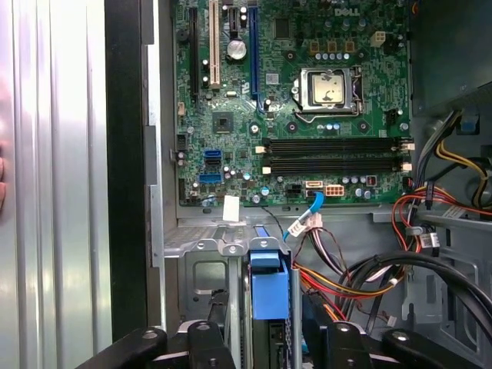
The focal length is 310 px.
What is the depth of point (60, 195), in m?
0.330
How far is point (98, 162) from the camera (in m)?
0.331
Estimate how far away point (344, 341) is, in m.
0.099
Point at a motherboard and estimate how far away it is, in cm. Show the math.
Position in the image: (293, 98)
Endpoints: (176, 103), (409, 101)
Apparent span = sqrt((409 - 176)^2 + (103 - 101)^2) = 233 px
Actual span: about 24.6 cm
Distance from the camera = focal length * actual span / apparent span = 310 * 24.6 / 233 = 32.7 cm
